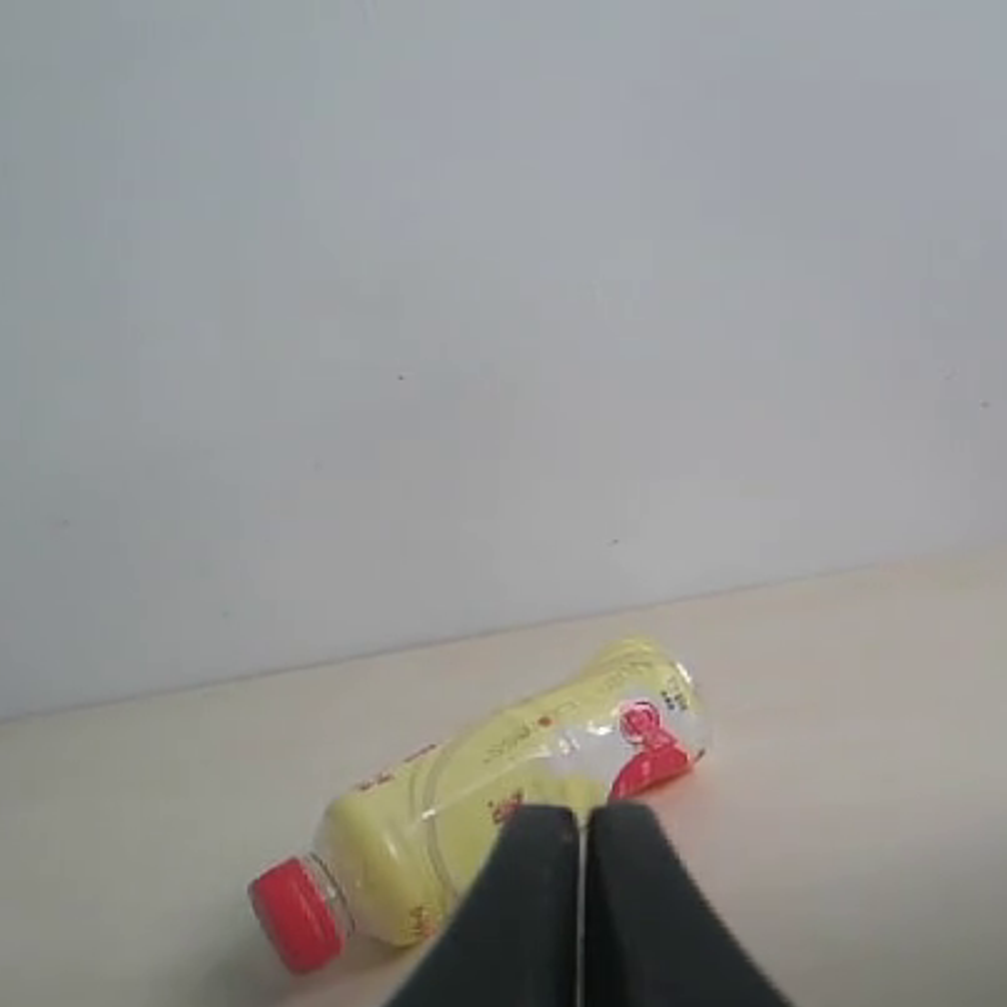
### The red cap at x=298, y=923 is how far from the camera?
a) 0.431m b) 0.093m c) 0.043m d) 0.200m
a)

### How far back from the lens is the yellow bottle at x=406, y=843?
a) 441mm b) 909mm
a)

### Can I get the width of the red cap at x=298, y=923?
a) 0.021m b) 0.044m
a)

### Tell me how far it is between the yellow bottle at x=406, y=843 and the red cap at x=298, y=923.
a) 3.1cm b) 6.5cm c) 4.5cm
c)

